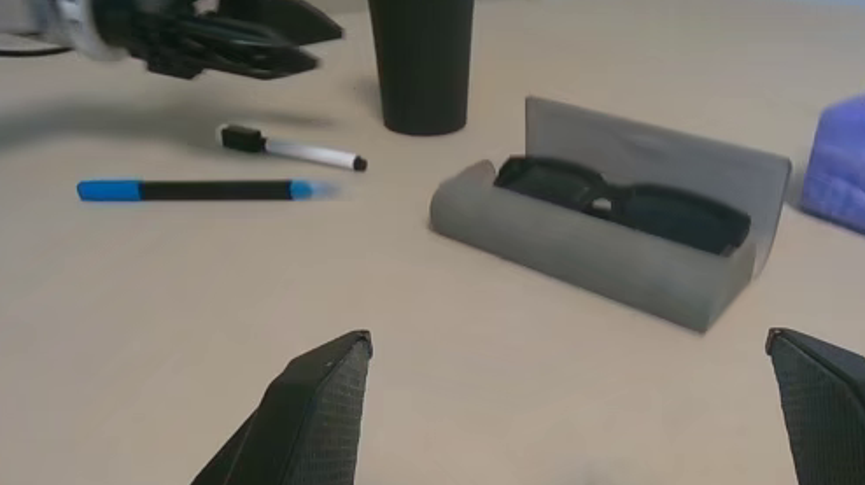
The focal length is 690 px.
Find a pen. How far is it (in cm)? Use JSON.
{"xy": [93, 189], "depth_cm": 39.2}
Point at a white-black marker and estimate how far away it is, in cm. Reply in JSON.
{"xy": [246, 139], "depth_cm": 45.7}
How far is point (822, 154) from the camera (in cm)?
39.9
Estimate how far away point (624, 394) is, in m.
0.28
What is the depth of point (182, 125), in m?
0.50
